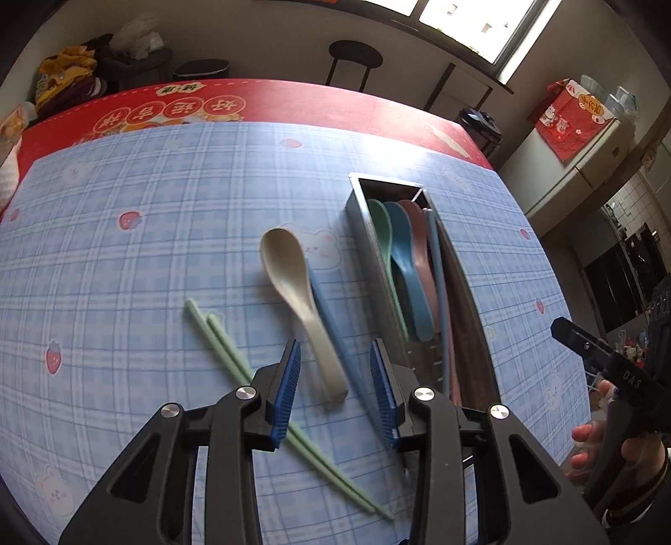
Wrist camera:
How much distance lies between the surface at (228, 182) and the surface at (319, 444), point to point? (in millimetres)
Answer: 262
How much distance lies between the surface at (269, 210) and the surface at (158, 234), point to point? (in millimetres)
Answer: 114
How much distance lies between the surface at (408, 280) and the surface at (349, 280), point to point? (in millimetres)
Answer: 55
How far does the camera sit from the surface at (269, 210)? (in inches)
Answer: 9.7
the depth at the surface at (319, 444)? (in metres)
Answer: 0.162
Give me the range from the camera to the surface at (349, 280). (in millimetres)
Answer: 234
